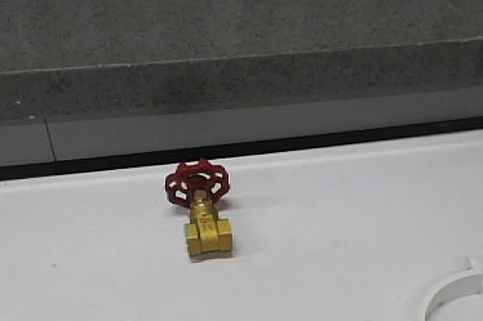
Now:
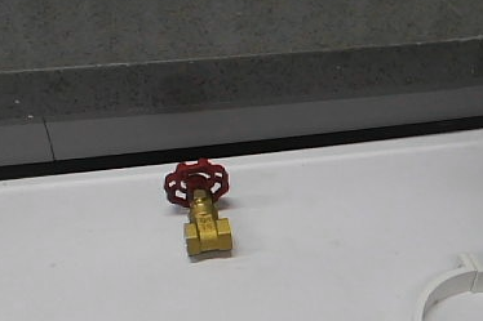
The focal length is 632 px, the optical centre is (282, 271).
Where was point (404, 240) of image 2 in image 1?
[404, 241]
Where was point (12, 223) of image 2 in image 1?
[13, 223]
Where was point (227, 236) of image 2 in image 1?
[228, 236]
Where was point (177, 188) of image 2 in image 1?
[178, 189]
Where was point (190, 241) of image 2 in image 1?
[191, 242]
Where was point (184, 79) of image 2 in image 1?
[184, 79]
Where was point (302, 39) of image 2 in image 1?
[303, 40]
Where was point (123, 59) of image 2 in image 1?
[124, 60]
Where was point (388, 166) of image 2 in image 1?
[388, 167]
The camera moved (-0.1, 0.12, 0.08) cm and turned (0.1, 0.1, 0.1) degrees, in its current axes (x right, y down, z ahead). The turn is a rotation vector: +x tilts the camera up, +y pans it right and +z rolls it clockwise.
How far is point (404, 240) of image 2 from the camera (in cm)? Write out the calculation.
Same point in image 1: (404, 241)
Lens distortion: small
Corrected for the turn = (404, 241) rotated by (-0.1, -0.1, -0.1) degrees = (403, 242)
Parallax in y = 242 − 240 = 2 px, too small to triangulate
Depth by eye ≈ 50.2 cm
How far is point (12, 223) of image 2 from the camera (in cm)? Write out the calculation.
Same point in image 1: (13, 223)
Lens distortion: small
Corrected for the turn = (13, 223) rotated by (-0.1, -0.1, -0.1) degrees = (12, 225)
Parallax in y = 225 − 223 = 2 px, too small to triangulate
Depth by eye ≈ 50.5 cm
